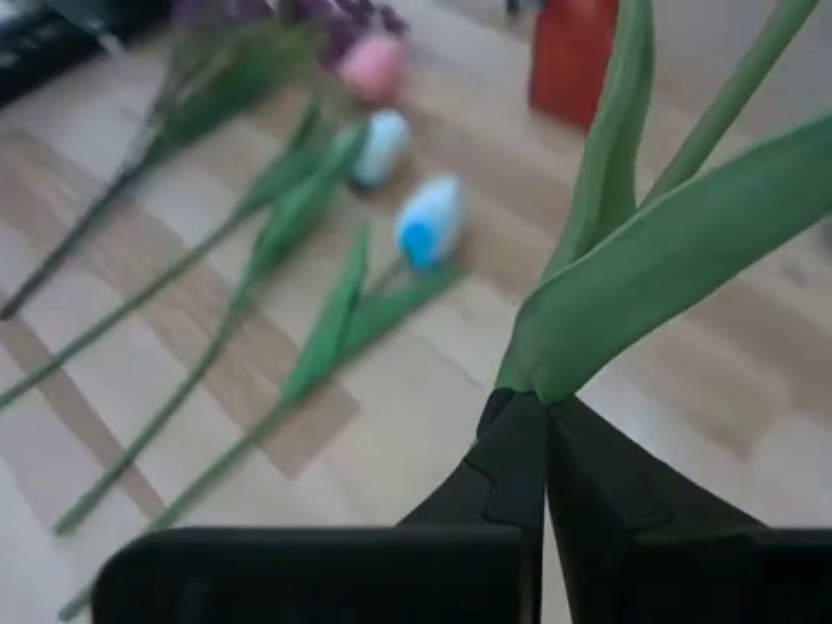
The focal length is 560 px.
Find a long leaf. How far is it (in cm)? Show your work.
Position in the image: (723, 219)
Edge pixels: (728, 163), (781, 242)
Apparent size = sqrt((781 - 728)^2 + (242 - 163)^2) = 95 px
True size ≈ 1.6 cm
Distance from the camera = focal length * true size / apparent size = 560 * 1.6 / 95 = 9.4 cm
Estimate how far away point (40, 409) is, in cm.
28.1
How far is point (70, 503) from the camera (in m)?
0.25
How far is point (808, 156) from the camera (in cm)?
8.7
